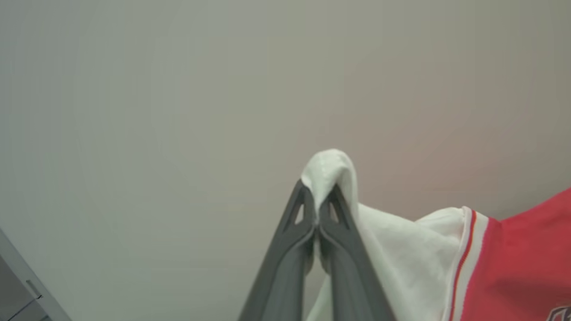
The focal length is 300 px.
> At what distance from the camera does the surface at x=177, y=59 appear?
Estimated at 33.0 cm.
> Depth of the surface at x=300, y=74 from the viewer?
That's 33.0 cm.
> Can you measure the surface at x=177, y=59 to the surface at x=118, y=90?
approx 7.7 cm
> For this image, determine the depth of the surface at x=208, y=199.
I'd say 37.6 cm.
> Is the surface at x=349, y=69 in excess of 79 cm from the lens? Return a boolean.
false
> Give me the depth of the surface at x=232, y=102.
Close to 33.9 cm.
